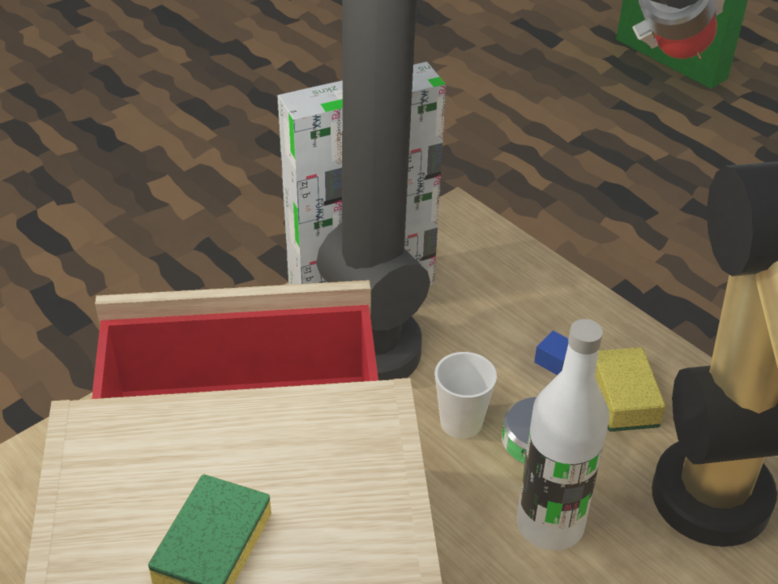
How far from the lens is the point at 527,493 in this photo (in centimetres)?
122.3

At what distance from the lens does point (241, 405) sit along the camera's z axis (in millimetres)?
1010

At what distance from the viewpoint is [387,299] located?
1335 millimetres

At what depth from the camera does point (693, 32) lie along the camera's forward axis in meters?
1.351

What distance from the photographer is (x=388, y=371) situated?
1.405 metres

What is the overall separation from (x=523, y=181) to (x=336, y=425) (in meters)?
2.075

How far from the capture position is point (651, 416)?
1369 millimetres

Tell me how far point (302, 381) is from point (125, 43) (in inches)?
97.84

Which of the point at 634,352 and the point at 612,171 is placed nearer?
the point at 634,352

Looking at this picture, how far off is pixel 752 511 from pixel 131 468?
685 millimetres

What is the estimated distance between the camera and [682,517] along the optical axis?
125.5 centimetres

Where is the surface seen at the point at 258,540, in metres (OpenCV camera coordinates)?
(-0.102, 0.195, 0.909)

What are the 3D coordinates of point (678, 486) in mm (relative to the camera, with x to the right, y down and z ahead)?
(321, 215, 1280)

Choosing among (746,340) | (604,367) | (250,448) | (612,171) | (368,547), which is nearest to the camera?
(368,547)

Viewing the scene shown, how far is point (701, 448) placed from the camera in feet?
3.862

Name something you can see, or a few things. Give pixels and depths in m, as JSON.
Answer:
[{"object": "sponge", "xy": [629, 389], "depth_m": 1.377}]

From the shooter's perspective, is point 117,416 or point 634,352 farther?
point 634,352

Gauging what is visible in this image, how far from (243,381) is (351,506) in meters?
0.313
